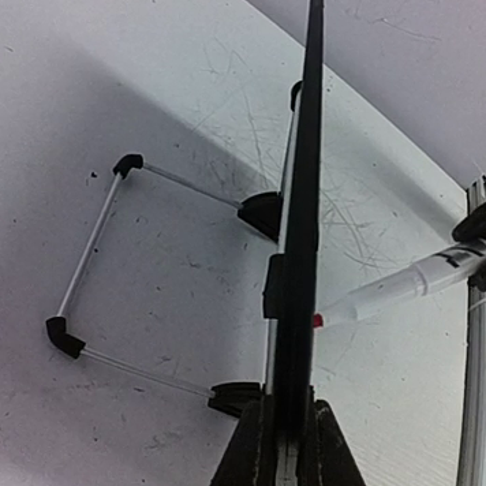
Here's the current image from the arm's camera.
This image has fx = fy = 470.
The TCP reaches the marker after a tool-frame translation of 1.7 in to the right, 0.5 in up and 1.5 in forward.
